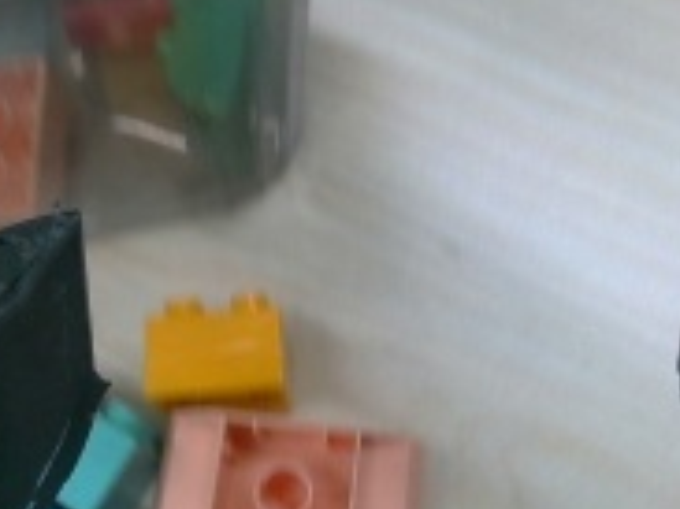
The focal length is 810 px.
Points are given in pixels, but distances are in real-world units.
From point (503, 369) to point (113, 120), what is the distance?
4.64 inches

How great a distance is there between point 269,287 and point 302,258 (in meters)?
0.012

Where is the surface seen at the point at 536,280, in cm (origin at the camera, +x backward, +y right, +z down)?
(-22.1, 5.3, 0.7)

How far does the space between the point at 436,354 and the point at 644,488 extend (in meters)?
0.059

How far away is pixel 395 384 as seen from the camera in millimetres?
212

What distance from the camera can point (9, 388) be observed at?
74 millimetres

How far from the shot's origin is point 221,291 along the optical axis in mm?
221

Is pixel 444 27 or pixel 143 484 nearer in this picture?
pixel 143 484

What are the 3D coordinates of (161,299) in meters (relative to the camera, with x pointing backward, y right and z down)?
(-0.221, -0.049, 0.012)

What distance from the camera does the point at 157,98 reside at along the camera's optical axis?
0.497 feet

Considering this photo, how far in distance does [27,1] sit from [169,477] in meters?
0.118

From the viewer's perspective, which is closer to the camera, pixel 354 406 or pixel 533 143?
pixel 354 406

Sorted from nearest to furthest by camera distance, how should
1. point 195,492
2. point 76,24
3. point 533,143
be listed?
point 76,24
point 195,492
point 533,143

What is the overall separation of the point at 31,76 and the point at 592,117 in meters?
0.165

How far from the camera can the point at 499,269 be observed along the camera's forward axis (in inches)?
8.75

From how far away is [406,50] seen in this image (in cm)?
24.7

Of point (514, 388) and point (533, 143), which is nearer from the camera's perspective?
point (514, 388)

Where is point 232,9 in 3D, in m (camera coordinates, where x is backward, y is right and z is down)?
(-0.130, -0.018, -0.040)

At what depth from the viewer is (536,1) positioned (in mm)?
253

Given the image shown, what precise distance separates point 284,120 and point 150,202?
42 millimetres

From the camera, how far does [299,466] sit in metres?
0.184

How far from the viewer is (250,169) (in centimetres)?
20.6

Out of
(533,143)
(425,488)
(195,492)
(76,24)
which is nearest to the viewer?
(76,24)
